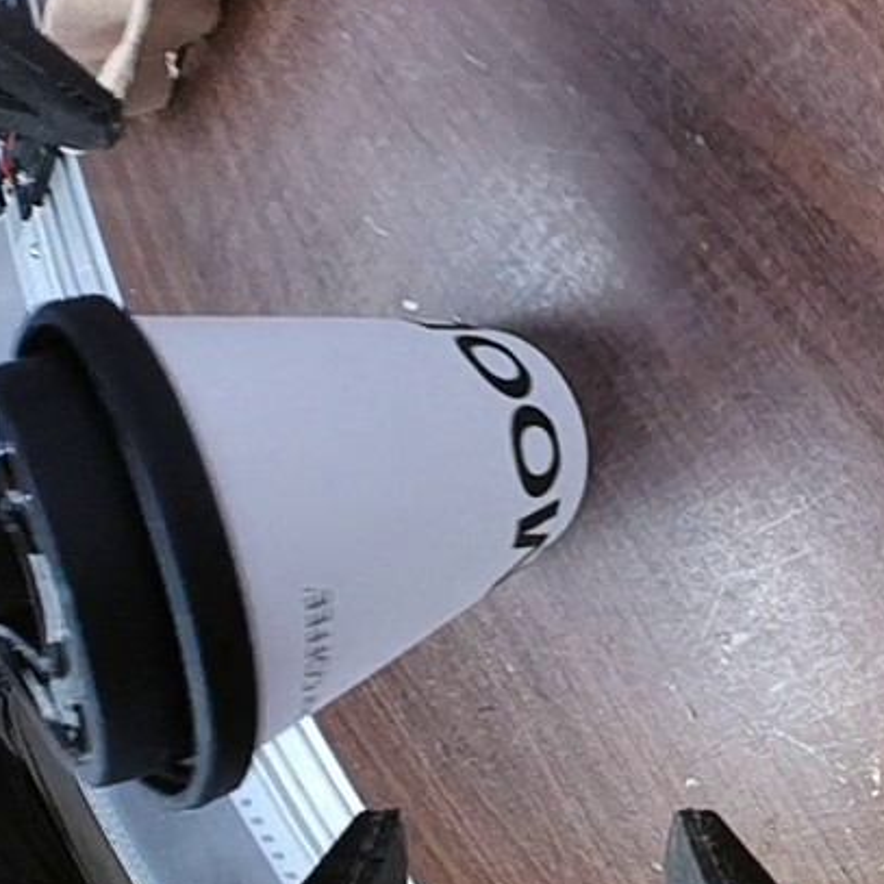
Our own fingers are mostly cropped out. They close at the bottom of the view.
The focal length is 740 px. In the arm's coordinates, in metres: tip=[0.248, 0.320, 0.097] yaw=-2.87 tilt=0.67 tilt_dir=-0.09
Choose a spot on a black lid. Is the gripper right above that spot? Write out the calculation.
Black lid: at (94, 554)
Going straight down, the gripper lands at: (754, 637)
Offset right in the picture ≈ -0.039 m
Offset up in the picture ≈ 0.045 m
Picture right, in the arm's axes = (cos(yaw), sin(yaw)) = (cos(-2.87), sin(-2.87)) = (-0.963, -0.268)
Picture up, in the arm's axes = (-sin(yaw), cos(yaw)) = (0.268, -0.963)
Move = offset right · picture right + offset up · picture up = -0.039 · (-0.963, -0.268) + 0.045 · (0.268, -0.963) = (0.050, -0.033) m
New position = tip + move = (0.248, 0.320) + (0.050, -0.033) = (0.298, 0.287) m
Length of the move = √(0.050² + (-0.033)²) = 0.060 m
Lined up (within 0.02 m)? 0.060 ≥ 0.02, so no
